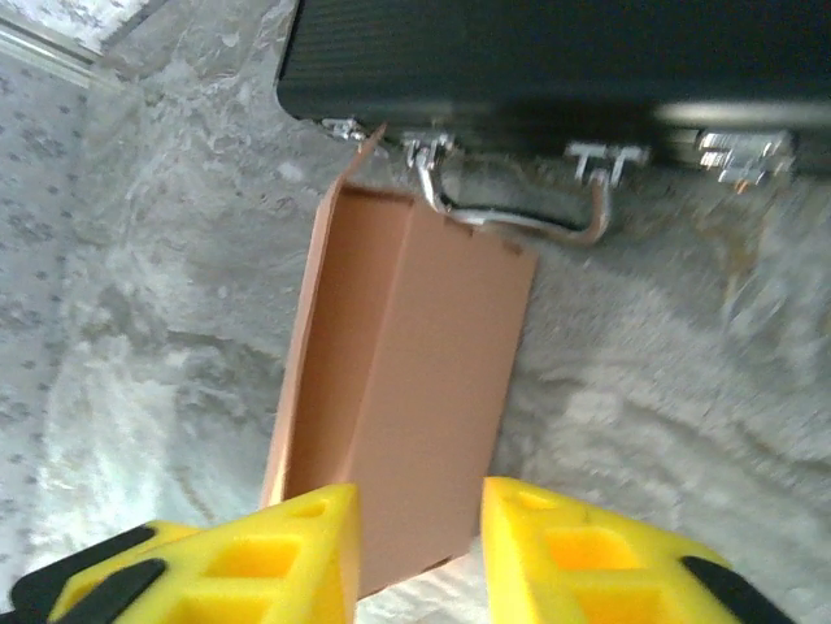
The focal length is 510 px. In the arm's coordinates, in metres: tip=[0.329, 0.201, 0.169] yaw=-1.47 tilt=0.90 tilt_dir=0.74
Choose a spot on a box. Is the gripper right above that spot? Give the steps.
Box: at (413, 298)
Spot straight below the gripper: (639, 461)
Gap right in the image ≈ -0.044 m
Gap up in the image ≈ 0.059 m
Image right, in the arm's axes = (cos(yaw), sin(yaw)) = (cos(-1.47), sin(-1.47)) = (0.101, -0.995)
Image up, in the arm's axes = (-sin(yaw), cos(yaw)) = (0.995, 0.101)
Move = gap right × image right + gap up × image up = -0.044 × (0.101, -0.995) + 0.059 × (0.995, 0.101) = (0.054, 0.050) m
Target = tip + move = (0.329, 0.201) + (0.054, 0.050) = (0.383, 0.251) m
Length of the move = √(0.054² + 0.050²) = 0.074 m
Lined up (within 0.02 m)? 0.074 ≥ 0.02, so no
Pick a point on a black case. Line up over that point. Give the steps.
Black case: at (517, 77)
Spot straight below the gripper: (639, 461)
Gap right in the image ≈ -0.010 m
Gap up in the image ≈ 0.146 m
Image right, in the arm's axes = (cos(yaw), sin(yaw)) = (cos(-1.47), sin(-1.47)) = (0.101, -0.995)
Image up, in the arm's axes = (-sin(yaw), cos(yaw)) = (0.995, 0.101)
Move = gap right × image right + gap up × image up = -0.010 × (0.101, -0.995) + 0.146 × (0.995, 0.101) = (0.144, 0.025) m
Target = tip + move = (0.329, 0.201) + (0.144, 0.025) = (0.473, 0.226) m
Length of the move = √(0.144² + 0.025²) = 0.146 m
Already lined up (within 0.02 m)? 0.146 ≥ 0.02, so no
